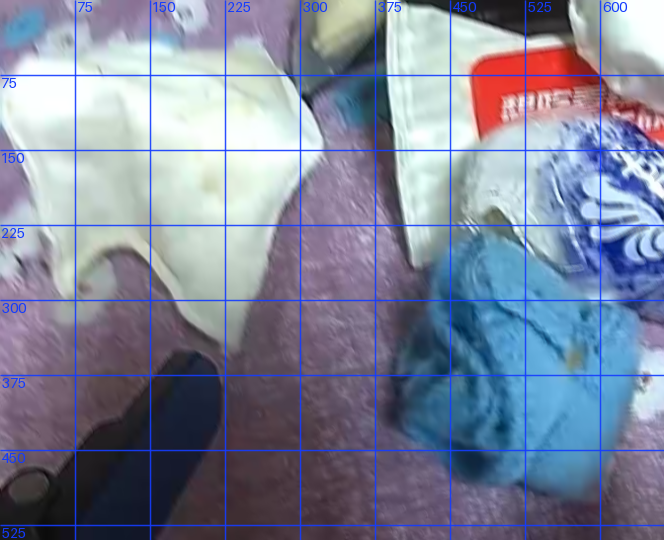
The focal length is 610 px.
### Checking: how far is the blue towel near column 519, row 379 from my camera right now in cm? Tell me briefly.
The camera is 11.2 centimetres from the blue towel near column 519, row 379.

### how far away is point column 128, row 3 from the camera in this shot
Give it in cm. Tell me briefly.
Estimated at 20.2 centimetres.

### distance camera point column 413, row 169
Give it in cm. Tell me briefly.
Looks like 15.0 centimetres.

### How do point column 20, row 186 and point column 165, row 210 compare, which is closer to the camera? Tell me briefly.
Point column 165, row 210 is closest.

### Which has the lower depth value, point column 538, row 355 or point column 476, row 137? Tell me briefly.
Point column 538, row 355 is closer.

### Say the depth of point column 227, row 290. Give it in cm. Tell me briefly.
Point column 227, row 290 sits about 13.8 centimetres away.

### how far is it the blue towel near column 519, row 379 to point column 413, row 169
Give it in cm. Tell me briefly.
Straight line: 6.2 centimetres.

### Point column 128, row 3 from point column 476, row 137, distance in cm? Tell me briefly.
Just about 14.1 centimetres.

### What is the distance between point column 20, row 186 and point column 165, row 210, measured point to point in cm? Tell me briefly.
It's about 6.6 centimetres.

